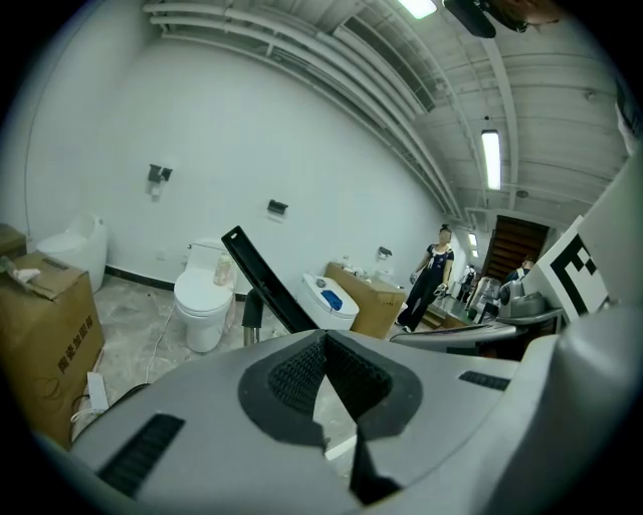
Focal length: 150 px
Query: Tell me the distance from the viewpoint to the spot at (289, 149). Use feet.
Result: The spot at (289, 149) lies at roughly 4.2ft from the camera.
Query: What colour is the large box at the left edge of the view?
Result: The large box is brown.
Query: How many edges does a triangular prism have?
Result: Nine edges
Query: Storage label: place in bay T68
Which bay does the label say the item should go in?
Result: The label says it should go in bay T68.
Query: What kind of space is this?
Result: An indoor room with white walls and exposed ceiling pipes
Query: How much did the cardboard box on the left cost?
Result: Can't tell from the photo
